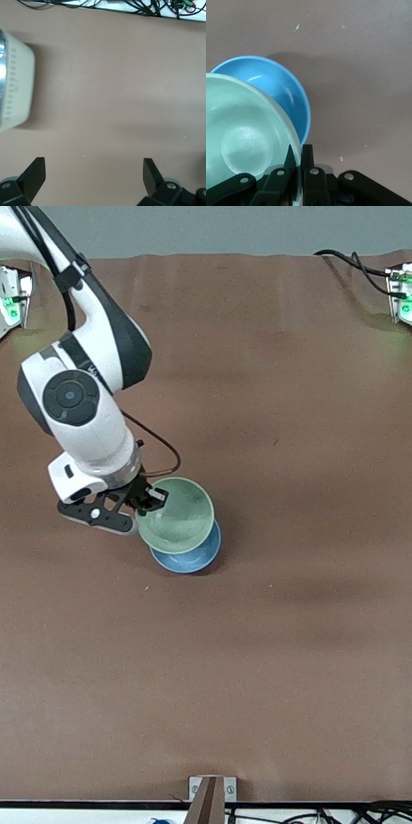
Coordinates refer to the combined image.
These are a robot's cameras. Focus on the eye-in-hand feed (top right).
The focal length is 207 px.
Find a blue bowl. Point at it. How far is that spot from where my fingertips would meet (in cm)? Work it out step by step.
Where the fingertips would meet: at (301, 155), depth ≈ 16.4 cm
Blue bowl: at (283, 87), depth ≈ 25.9 cm
Ahead = object depth − fingertip depth = 25.9 − 16.4 = 9.5 cm
Right of the fingertips ≈ -2.9 cm
Down from the fingertips ≈ -5.0 cm
Straight-line distance = √(ahead² + right² + down²) = √(9.5² + (-2.9)² + (-5.0)²) = 11.1 cm
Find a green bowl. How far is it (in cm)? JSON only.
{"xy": [207, 128], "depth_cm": 18.2}
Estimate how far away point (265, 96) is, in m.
0.142
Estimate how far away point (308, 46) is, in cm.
26.6
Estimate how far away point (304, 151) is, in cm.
14.4
